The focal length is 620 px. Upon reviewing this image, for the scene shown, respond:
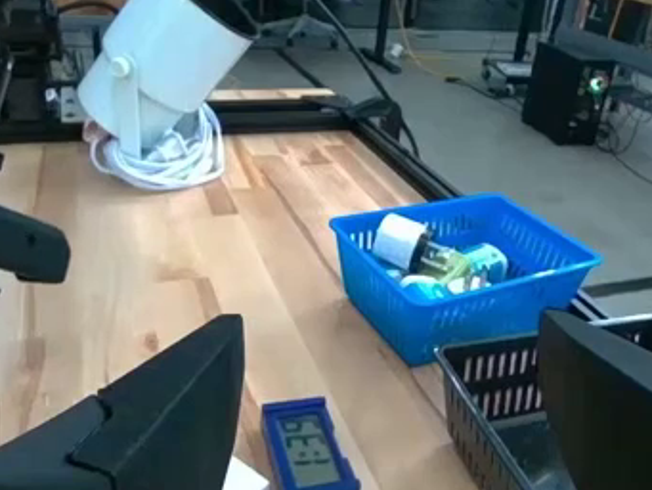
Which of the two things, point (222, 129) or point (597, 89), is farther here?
point (597, 89)

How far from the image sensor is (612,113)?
3.562 m

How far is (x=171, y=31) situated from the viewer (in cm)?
55.6

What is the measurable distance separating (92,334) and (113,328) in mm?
13

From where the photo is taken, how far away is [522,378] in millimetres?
336

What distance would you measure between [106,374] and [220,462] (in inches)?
11.71

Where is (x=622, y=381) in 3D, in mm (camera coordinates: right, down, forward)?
(37, 17, 77)

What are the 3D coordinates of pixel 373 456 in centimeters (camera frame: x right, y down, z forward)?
(2.5, 11.0, 32.3)

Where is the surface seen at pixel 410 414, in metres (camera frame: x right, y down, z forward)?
(0.048, 0.096, 0.351)

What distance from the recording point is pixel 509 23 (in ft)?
14.578

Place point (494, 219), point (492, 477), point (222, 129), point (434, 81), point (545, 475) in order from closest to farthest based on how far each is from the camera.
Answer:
point (492, 477) → point (545, 475) → point (494, 219) → point (222, 129) → point (434, 81)

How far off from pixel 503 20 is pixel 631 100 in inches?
51.47

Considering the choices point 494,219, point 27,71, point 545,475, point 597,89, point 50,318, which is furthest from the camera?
point 597,89

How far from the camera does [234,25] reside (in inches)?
23.61

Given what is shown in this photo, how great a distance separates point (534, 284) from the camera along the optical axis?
1.257ft

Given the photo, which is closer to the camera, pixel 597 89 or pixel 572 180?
pixel 572 180

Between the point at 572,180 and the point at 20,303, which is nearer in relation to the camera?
the point at 20,303

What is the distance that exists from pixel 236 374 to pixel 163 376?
2.2cm

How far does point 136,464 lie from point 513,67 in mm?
4458

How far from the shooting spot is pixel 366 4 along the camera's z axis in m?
4.427

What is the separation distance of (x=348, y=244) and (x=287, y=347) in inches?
3.02

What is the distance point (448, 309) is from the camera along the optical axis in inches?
14.23

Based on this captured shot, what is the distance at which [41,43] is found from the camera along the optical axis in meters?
0.618
